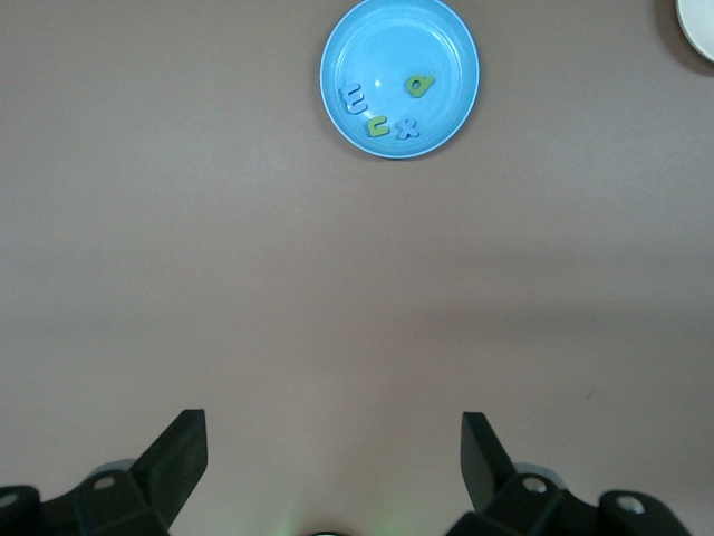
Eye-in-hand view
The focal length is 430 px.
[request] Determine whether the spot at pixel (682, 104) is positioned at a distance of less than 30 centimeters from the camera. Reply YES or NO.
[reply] NO
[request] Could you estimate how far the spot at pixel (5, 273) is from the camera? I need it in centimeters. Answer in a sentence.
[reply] The range from the camera to the spot at pixel (5, 273) is 63.5 centimeters.
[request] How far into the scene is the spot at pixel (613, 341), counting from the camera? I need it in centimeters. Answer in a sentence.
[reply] From where the picture was taken, the spot at pixel (613, 341) is about 60.8 centimeters away.
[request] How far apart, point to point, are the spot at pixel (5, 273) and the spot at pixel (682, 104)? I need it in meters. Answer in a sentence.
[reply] In the real scene, the spot at pixel (5, 273) and the spot at pixel (682, 104) are separated by 0.969 meters, point to point.
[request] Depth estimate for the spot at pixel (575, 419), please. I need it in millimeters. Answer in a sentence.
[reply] The camera sees the spot at pixel (575, 419) at a depth of 630 millimeters.
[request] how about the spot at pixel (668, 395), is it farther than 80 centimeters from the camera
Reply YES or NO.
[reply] NO
